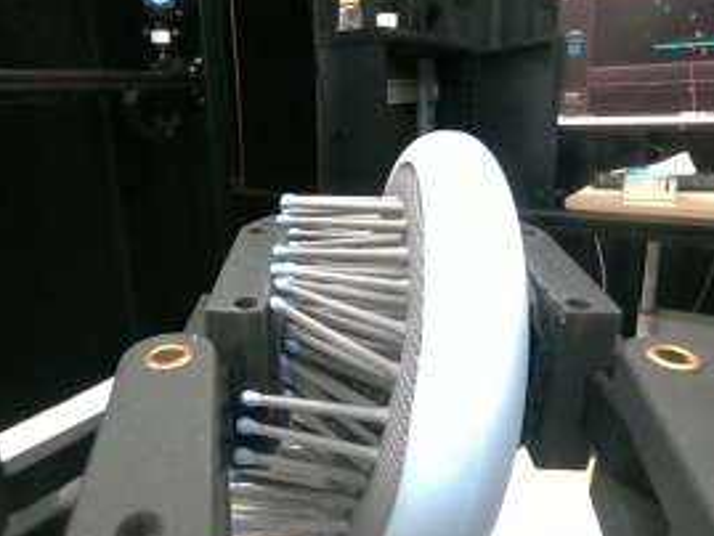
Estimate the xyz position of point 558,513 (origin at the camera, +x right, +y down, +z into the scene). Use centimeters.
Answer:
(14.6, 17.8, 42.7)

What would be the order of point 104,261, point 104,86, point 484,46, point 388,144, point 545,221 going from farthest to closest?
1. point 484,46
2. point 388,144
3. point 104,261
4. point 104,86
5. point 545,221

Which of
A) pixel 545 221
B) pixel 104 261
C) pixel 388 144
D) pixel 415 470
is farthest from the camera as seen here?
pixel 388 144

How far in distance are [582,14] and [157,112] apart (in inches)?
43.26

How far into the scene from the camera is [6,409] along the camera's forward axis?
126.9 cm

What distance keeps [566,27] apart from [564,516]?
4.435ft

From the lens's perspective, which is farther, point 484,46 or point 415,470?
point 484,46

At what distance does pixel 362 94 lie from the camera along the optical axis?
1603mm

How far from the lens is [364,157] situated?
5.427 feet

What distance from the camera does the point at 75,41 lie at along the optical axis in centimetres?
127.1

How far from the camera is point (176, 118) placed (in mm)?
1502

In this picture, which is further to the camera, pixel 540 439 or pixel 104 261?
pixel 104 261

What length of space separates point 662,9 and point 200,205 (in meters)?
1.260

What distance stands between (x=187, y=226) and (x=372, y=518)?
161.7 cm

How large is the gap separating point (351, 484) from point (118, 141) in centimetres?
147.3

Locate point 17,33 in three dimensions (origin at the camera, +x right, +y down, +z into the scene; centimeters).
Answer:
(-71.1, -49.2, 116.5)

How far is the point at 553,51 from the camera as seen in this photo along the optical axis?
4.849 feet

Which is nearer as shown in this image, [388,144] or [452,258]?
[452,258]

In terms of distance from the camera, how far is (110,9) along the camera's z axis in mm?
1330

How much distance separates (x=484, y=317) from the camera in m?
0.075

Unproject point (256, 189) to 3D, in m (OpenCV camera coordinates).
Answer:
(-0.279, -0.217, 1.583)

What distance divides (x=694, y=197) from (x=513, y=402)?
130.1cm

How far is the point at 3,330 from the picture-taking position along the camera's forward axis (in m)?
1.234
